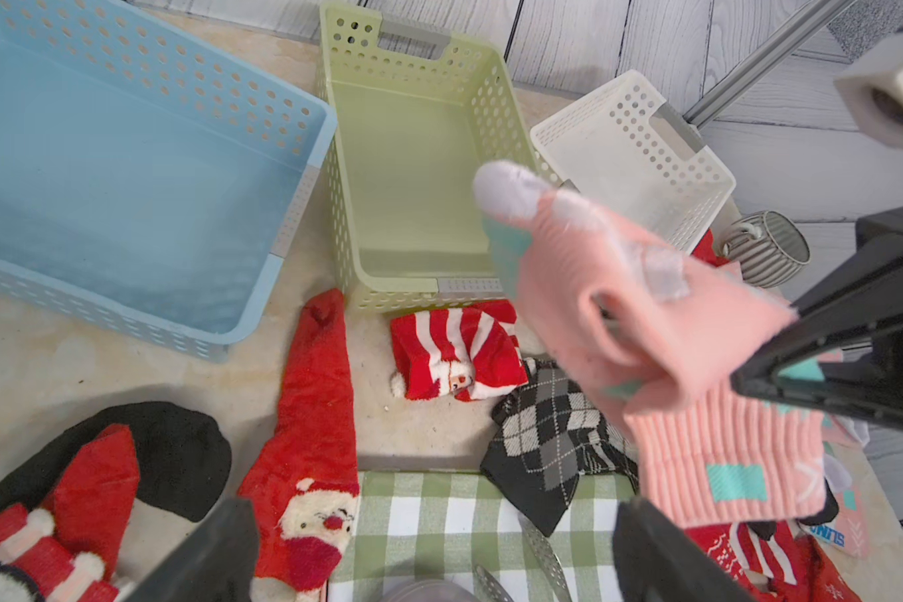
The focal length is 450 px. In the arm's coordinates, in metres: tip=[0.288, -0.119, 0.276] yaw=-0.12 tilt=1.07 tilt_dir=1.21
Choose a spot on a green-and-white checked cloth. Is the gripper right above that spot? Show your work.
Green-and-white checked cloth: pixel (436, 524)
Spot straight below the gripper: (268, 537)
Gap right in the image ≈ 0.120 m
Gap up in the image ≈ 0.008 m
Image right, in the arm's axes = (cos(yaw), sin(yaw)) = (cos(-0.12), sin(-0.12)) = (0.993, -0.120)
Image up, in the arm's axes = (-sin(yaw), cos(yaw)) = (0.120, 0.993)
Move = gap right * image right + gap up * image up = 0.120 * (0.993, -0.120) + 0.008 * (0.120, 0.993) = (0.120, -0.006) m
Target = tip + move = (0.288, -0.119) + (0.120, -0.006) = (0.408, -0.125) m
Length of the move = sqrt(0.120^2 + (-0.006)^2) = 0.120 m
Lined up (within 0.02 m)? 0.120 >= 0.02, so no
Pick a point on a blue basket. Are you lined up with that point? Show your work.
Blue basket: pixel (42, 147)
Spot straight below the gripper: (268, 537)
Gap right in the image ≈ -0.213 m
Gap up in the image ≈ 0.244 m
Image right, in the arm's axes = (cos(yaw), sin(yaw)) = (cos(-0.12), sin(-0.12)) = (0.993, -0.120)
Image up, in the arm's axes = (-sin(yaw), cos(yaw)) = (0.120, 0.993)
Move = gap right * image right + gap up * image up = -0.213 * (0.993, -0.120) + 0.244 * (0.120, 0.993) = (-0.182, 0.268) m
Target = tip + move = (0.288, -0.119) + (-0.182, 0.268) = (0.106, 0.149) m
Length of the move = sqrt((-0.182)^2 + 0.268^2) = 0.324 m
Lined up (within 0.02 m)? 0.324 >= 0.02, so no
